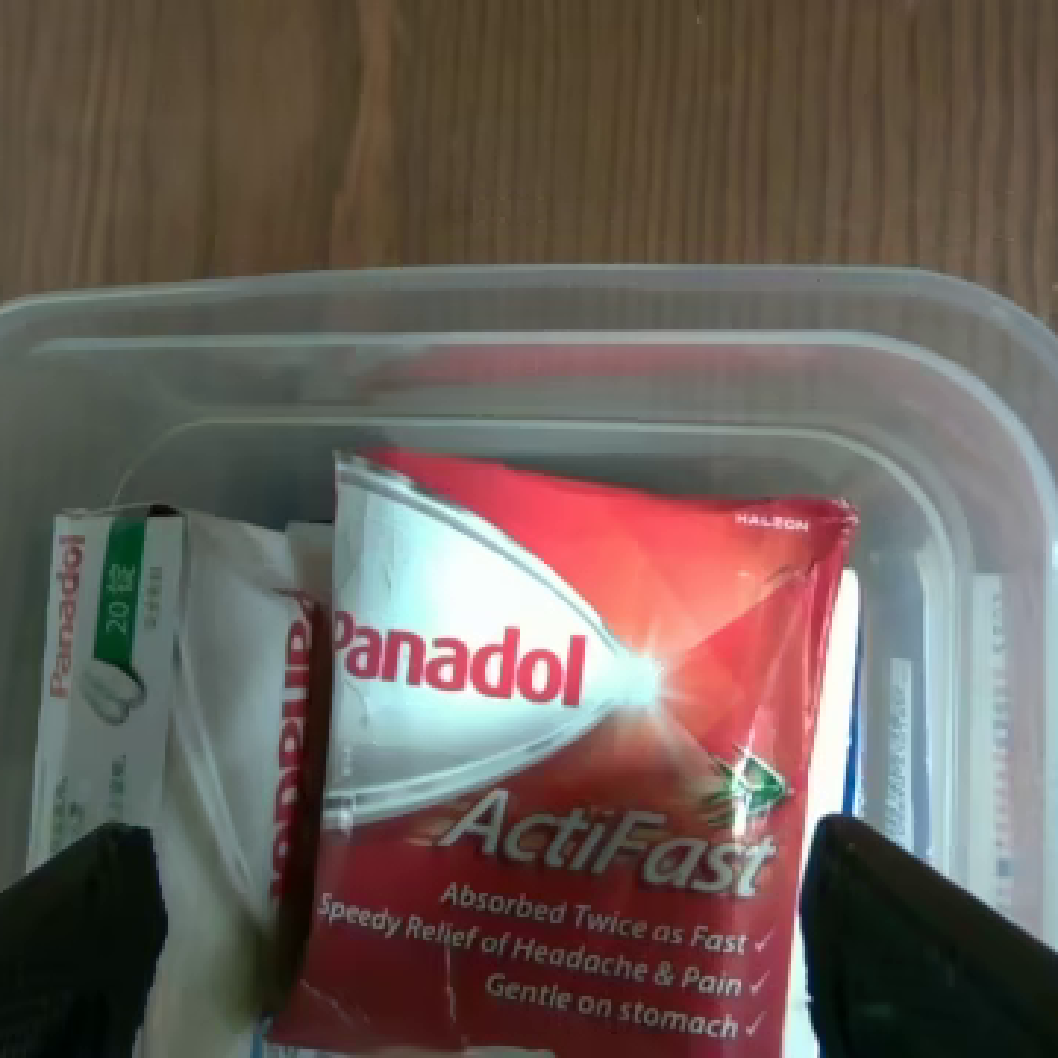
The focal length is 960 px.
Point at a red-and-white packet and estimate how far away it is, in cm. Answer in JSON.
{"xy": [583, 621], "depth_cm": 12.3}
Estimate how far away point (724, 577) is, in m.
0.120
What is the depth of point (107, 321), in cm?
11.7
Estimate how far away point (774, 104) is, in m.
0.191
